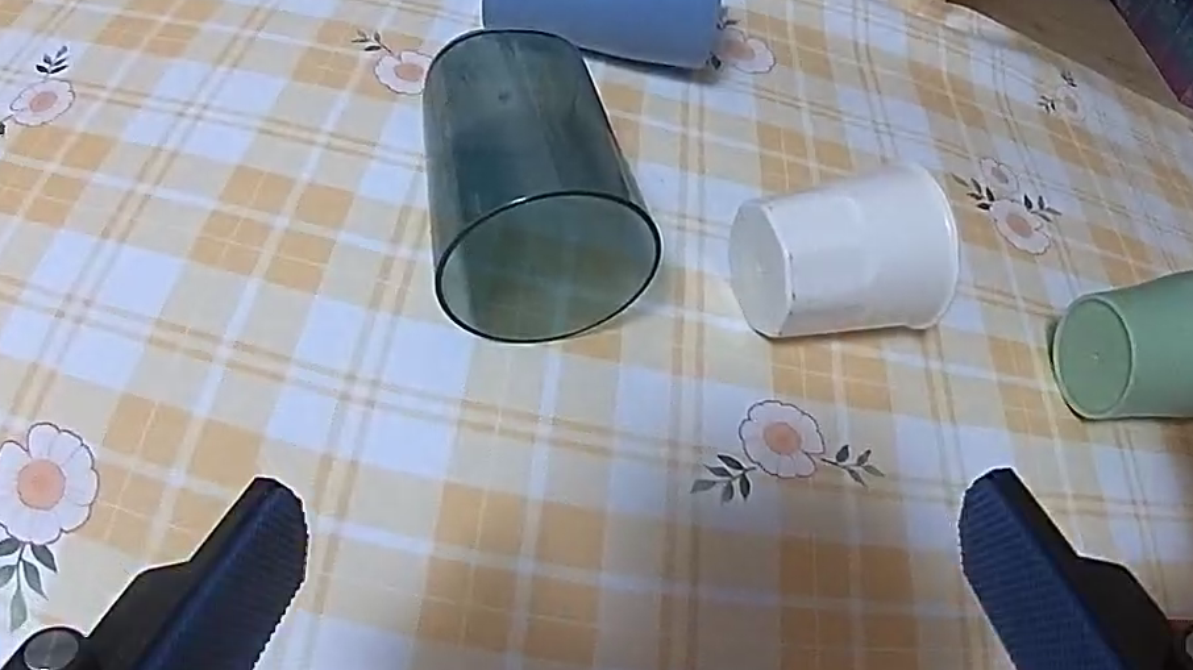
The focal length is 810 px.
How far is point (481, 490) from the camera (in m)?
0.233
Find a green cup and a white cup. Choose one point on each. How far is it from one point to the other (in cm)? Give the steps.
Green cup: pixel (1185, 344), depth ≈ 28.6 cm
White cup: pixel (848, 254), depth ≈ 27.0 cm
Difference across the image ≈ 16.7 cm
Depth difference = 28.6 − 27.0 = 1.6 cm
Straight-line distance = √(difference across the image² + depth difference²) = √(16.7² + 1.6²) = 16.8 cm
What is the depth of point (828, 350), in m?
0.306
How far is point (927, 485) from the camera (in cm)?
27.5
